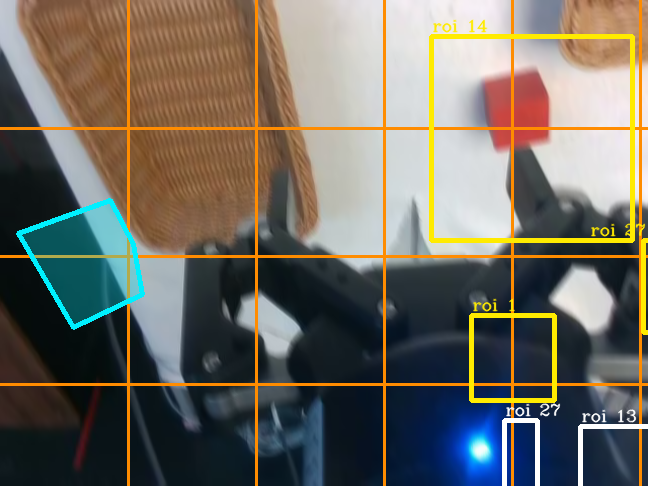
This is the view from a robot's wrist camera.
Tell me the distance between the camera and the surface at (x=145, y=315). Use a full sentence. The distance between the lens and the surface at (x=145, y=315) is 853 mm.
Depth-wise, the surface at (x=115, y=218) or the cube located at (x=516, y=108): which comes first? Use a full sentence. Between the surface at (x=115, y=218) and the cube located at (x=516, y=108), the one closer to the camera is the cube located at (x=516, y=108).
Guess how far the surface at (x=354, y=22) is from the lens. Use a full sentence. The range from the camera to the surface at (x=354, y=22) is 543 mm.
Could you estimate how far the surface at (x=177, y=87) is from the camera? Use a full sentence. Relative to the camera, the surface at (x=177, y=87) sits at a depth of 582 mm.
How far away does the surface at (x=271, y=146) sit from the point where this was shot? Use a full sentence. The surface at (x=271, y=146) sits 624 mm from the camera.
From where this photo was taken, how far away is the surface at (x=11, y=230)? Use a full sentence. Seen from the camera, the surface at (x=11, y=230) lies at a depth of 1390 mm.
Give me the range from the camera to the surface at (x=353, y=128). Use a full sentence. Along the camera's viewing axis, the surface at (x=353, y=128) is 624 mm out.
